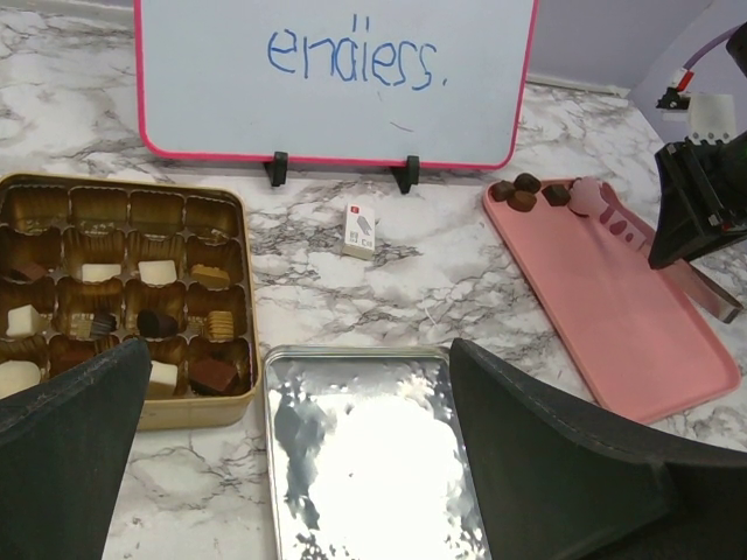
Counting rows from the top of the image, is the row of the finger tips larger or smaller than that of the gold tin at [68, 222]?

larger

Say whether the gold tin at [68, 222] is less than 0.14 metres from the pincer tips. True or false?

false

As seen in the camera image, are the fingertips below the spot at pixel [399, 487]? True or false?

false

